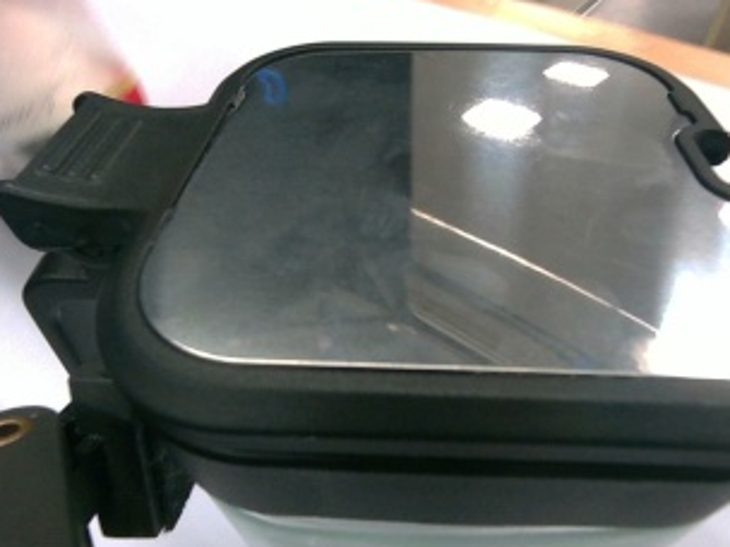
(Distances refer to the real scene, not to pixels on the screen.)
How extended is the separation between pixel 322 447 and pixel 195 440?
0.60 inches

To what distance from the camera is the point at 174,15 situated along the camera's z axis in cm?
40.3

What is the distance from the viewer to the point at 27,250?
0.258 meters

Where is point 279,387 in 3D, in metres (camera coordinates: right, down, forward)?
(-0.010, 0.013, 0.061)

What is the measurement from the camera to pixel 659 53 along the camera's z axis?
1.142 ft

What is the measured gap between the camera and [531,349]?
0.063m

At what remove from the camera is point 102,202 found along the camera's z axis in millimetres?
85

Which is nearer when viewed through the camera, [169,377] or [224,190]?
[169,377]

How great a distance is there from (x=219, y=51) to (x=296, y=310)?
0.343m

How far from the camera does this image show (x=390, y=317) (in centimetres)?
6.8

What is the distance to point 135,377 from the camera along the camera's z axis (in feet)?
0.214

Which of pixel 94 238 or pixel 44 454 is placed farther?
pixel 94 238

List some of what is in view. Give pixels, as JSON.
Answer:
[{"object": "reflective lid plate", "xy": [467, 214]}]

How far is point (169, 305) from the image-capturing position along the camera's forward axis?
0.070 meters

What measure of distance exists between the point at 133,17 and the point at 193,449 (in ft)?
1.420

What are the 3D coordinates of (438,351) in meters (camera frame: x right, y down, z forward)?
(0.009, 0.010, 0.064)

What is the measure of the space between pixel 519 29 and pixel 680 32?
1441 mm

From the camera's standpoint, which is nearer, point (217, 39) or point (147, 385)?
point (147, 385)
